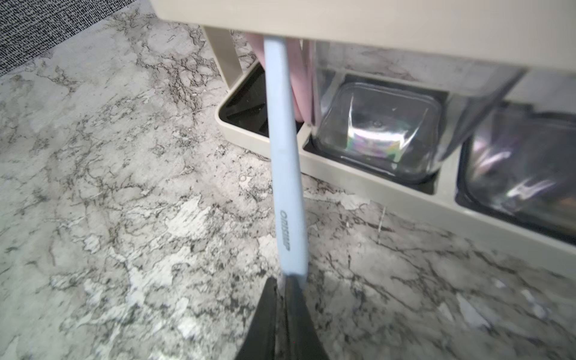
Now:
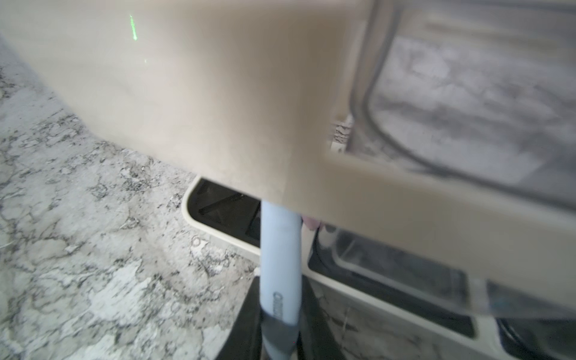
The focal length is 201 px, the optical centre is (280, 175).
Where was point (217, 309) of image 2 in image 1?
[267, 224]
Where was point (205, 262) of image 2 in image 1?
[252, 192]
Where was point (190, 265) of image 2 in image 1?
[240, 195]
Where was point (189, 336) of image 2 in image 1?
[247, 243]
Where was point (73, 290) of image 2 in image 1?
[152, 219]
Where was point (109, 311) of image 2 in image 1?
[182, 231]
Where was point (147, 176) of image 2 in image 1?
[194, 135]
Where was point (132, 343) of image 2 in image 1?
[204, 250]
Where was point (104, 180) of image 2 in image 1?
[160, 142]
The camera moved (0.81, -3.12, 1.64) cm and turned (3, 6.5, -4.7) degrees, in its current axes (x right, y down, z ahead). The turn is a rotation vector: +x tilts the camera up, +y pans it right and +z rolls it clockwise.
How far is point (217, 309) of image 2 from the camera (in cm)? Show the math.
Same point in image 1: (267, 224)
Lens distortion: small, but non-square pixels can throw off triangulation
Depth ≈ 10.3 cm
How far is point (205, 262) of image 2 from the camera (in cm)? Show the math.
Same point in image 1: (252, 192)
Lens distortion: small
Corrected for the turn = (252, 192) rotated by (-3, -6.5, 4.7) degrees = (226, 200)
Shift in y = 200 − 262 = -62 px
Pixels from centre = 200 − 175 = 25 px
Depth = (focal length × move down − pixels from centre × move ahead) ÷ shift = (201 × (-3.12) − 25 × 1.64) ÷ (-62) = (-627.12 − 41) ÷ (-62) = -668.12 ÷ (-62) = 10.8 cm
